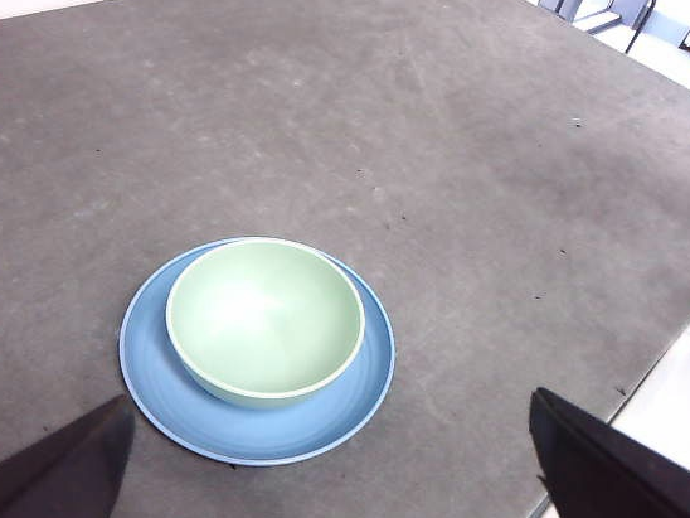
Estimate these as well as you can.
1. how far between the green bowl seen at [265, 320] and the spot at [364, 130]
roughly 311 mm
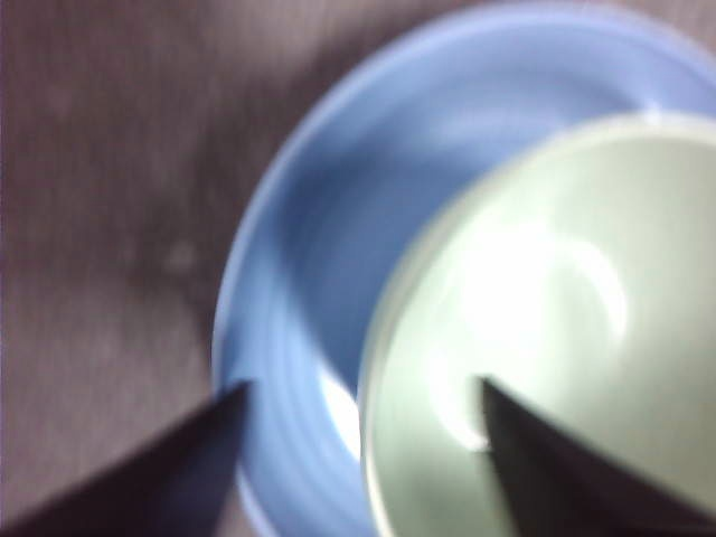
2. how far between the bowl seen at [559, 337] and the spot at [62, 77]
roughly 175 mm
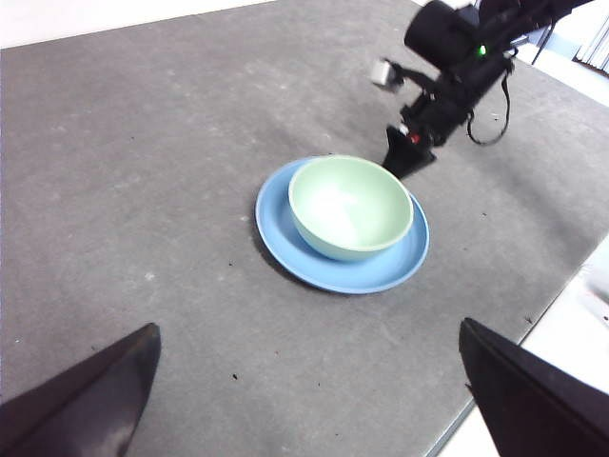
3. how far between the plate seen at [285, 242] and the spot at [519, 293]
roughly 275 mm
